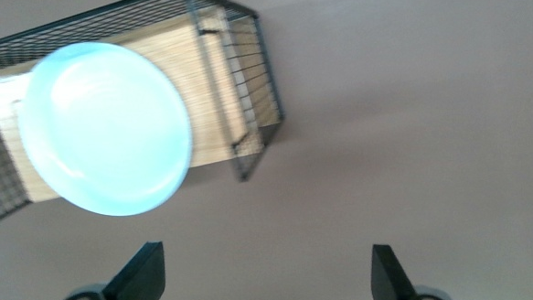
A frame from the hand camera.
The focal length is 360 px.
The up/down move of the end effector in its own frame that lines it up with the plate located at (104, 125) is 0.034m up.
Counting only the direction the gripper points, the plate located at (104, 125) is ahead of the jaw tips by 0.220m.
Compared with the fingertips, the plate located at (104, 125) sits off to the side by 0.191m left.
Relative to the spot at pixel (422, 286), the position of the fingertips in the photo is higher.
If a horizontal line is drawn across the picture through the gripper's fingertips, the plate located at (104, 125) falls above it.
